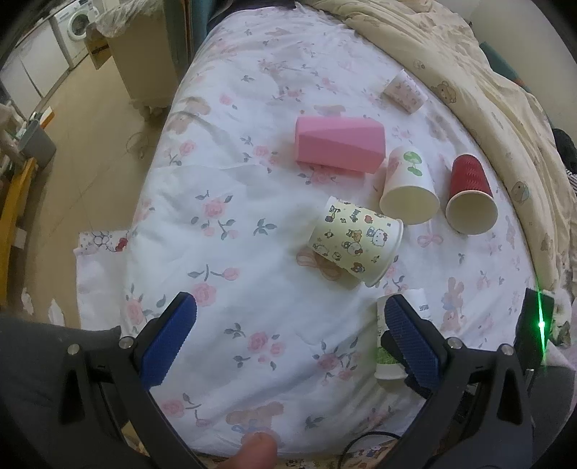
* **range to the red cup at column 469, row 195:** 8.7 in
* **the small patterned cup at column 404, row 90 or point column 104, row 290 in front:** The small patterned cup at column 404, row 90
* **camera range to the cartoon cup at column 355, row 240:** 6.8 in
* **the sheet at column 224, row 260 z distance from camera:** 7.6 in
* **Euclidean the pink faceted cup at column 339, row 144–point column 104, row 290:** 24.0 in
